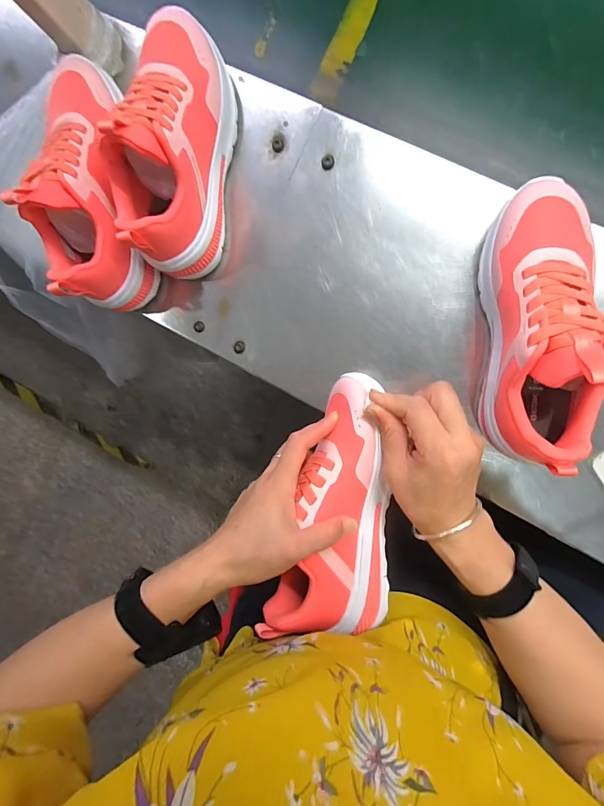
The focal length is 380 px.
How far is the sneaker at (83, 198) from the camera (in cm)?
36.8
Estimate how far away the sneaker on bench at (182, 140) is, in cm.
35.1
